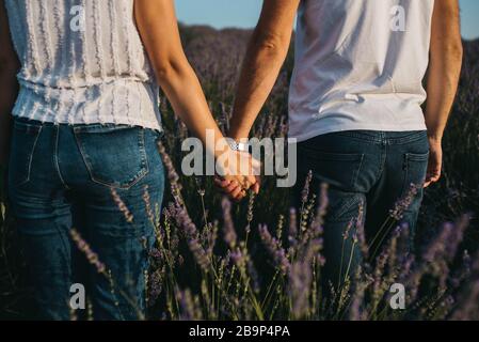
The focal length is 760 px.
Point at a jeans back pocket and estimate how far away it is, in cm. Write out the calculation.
Position in the image: (113, 154)
Opposite edges: (74, 128), (145, 174)
Apparent size = √((145 - 74)² + (174 - 128)²) = 85 px
Actual size ≈ 18.0 cm
Depth = focal length × actual size / apparent size = 760 × 18.0 / 85 = 160.9 cm
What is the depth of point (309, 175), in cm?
174.8
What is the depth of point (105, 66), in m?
1.639
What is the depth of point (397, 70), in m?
1.734
